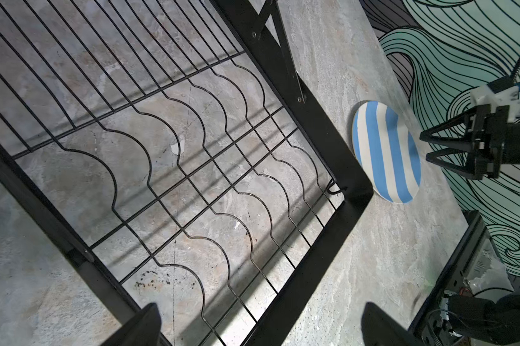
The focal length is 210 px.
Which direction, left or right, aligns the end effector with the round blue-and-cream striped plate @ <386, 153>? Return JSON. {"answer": "right"}
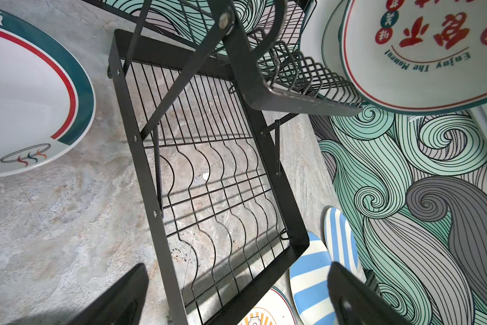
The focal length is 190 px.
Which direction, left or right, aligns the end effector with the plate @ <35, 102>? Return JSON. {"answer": "left"}
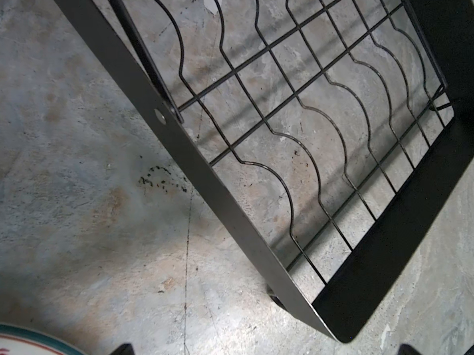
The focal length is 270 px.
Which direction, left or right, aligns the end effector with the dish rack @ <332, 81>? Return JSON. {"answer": "right"}
